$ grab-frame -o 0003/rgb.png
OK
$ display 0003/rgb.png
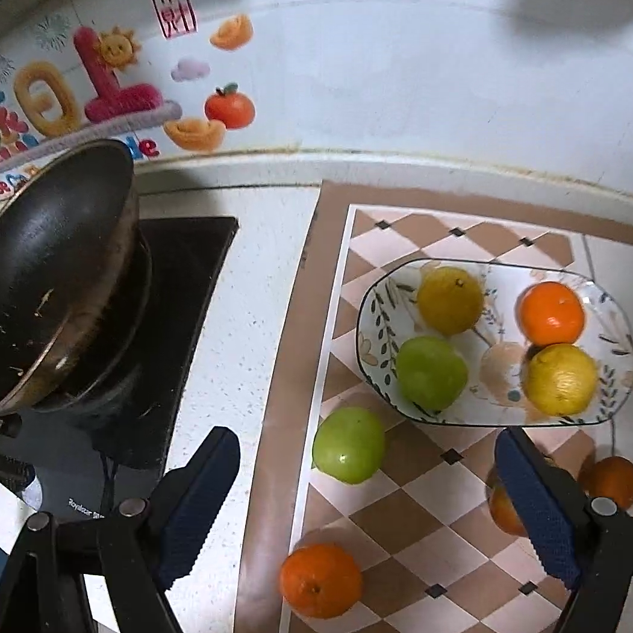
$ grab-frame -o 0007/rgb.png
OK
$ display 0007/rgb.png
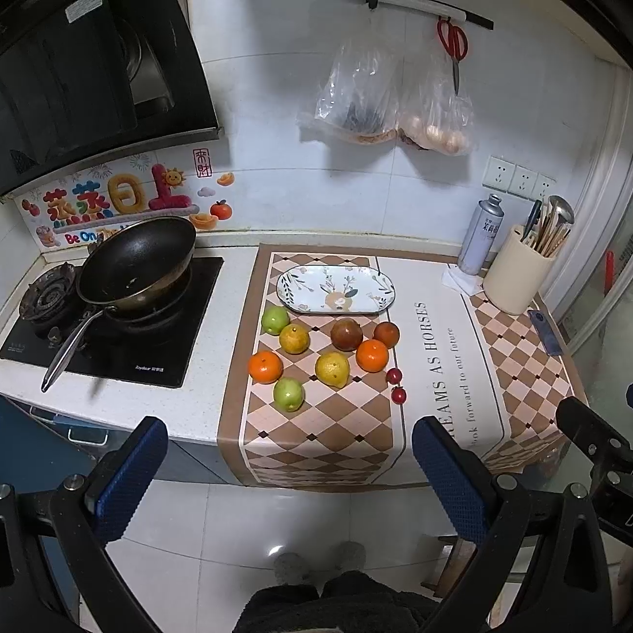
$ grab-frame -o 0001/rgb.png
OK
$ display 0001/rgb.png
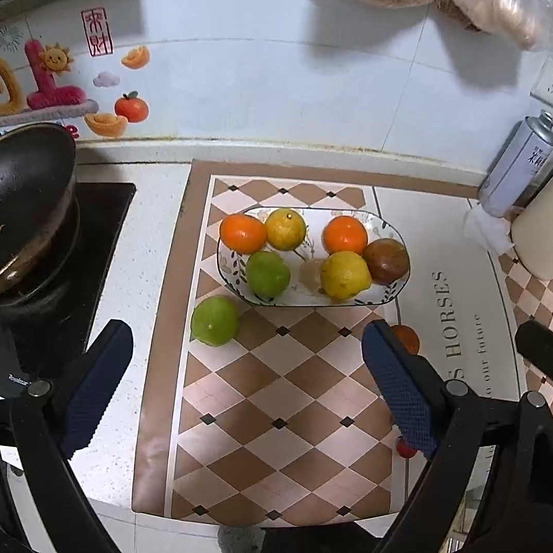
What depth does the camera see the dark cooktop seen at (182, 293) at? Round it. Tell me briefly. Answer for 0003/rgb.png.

Around 15 inches.

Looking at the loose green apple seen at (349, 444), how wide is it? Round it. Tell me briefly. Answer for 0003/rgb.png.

That'd be about 2 inches.

